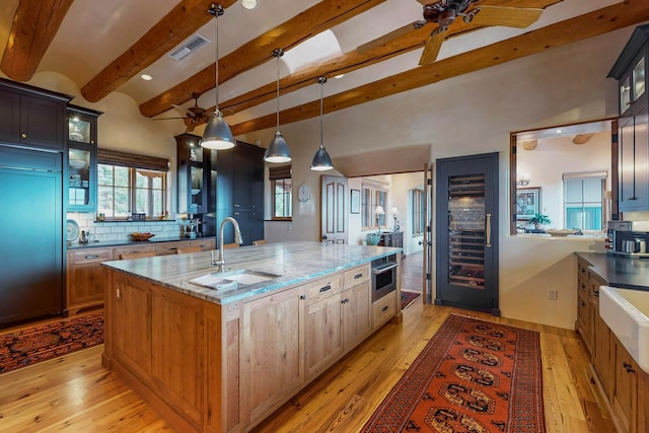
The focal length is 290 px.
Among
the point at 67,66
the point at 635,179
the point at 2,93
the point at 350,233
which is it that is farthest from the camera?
the point at 350,233

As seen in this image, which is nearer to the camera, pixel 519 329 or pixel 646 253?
pixel 646 253

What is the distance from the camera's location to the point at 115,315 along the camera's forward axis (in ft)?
7.64

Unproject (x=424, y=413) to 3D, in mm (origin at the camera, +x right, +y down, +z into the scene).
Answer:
(661, 1302, 1925)

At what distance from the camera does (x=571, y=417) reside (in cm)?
190

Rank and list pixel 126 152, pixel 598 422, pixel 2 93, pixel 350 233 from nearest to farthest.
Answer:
1. pixel 598 422
2. pixel 2 93
3. pixel 126 152
4. pixel 350 233

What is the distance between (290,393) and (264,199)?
15.9 ft

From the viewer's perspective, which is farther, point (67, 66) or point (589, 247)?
point (67, 66)

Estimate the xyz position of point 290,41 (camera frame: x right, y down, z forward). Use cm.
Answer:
(-34, -174, 289)

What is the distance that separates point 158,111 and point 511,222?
5408 millimetres

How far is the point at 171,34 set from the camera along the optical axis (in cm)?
279

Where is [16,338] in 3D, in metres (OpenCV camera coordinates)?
(-3.18, 1.26, 3.00)

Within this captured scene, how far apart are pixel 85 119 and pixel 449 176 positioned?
5118 millimetres

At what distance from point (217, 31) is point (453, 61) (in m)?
2.66

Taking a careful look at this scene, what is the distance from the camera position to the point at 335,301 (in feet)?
7.74

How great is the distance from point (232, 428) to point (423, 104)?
171 inches

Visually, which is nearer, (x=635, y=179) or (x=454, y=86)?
(x=635, y=179)

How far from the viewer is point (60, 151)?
11.6ft

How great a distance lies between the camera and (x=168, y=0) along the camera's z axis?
260cm

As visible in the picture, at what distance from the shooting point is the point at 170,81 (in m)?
4.15

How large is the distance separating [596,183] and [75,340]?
9.98 metres

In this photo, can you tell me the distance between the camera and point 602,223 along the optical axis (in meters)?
6.95

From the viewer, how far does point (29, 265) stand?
11.0ft
